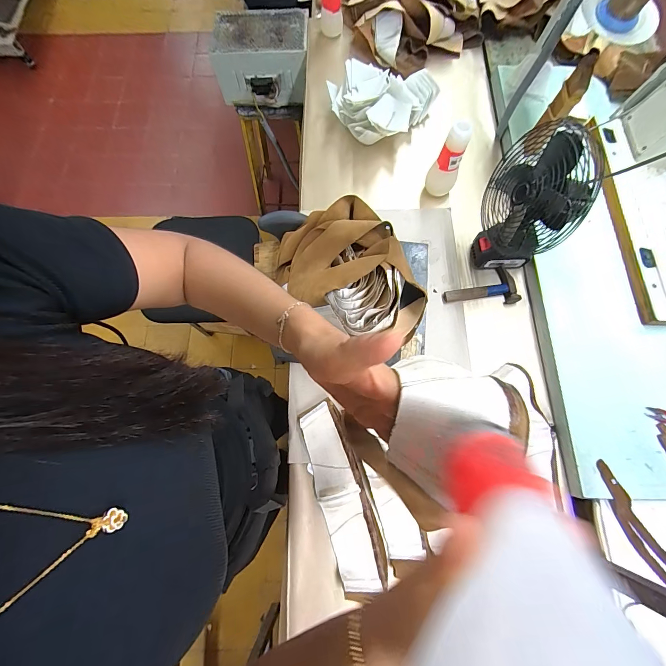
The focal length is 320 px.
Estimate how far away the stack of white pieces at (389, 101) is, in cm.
82.2
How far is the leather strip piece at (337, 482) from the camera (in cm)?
58.8
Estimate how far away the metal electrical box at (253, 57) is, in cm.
104.4
